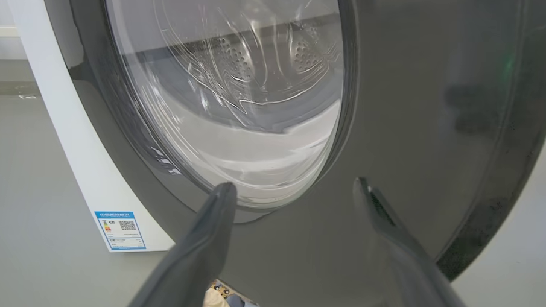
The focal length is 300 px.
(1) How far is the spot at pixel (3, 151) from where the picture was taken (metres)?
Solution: 0.918 metres
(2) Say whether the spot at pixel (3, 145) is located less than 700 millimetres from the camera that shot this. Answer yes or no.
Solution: no
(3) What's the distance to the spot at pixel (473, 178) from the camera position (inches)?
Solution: 4.8 inches
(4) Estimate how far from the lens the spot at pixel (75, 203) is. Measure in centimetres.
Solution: 75.1 centimetres
